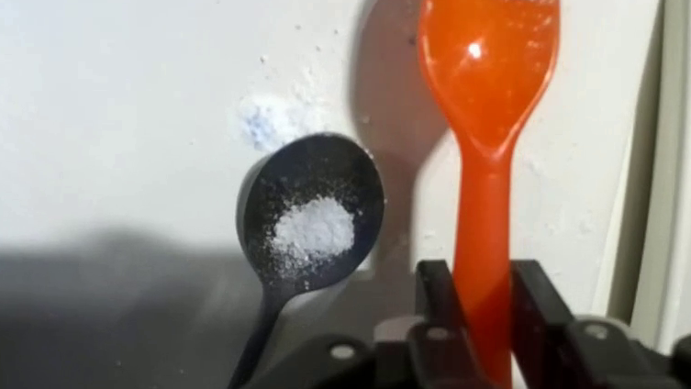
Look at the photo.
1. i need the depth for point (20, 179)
0.197 m.
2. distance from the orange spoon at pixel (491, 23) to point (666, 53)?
0.081 m.
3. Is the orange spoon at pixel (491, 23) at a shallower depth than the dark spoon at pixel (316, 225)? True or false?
True.
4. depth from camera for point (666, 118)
0.212 m.
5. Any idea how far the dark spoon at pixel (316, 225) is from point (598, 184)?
0.086 m.
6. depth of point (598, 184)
0.201 m.
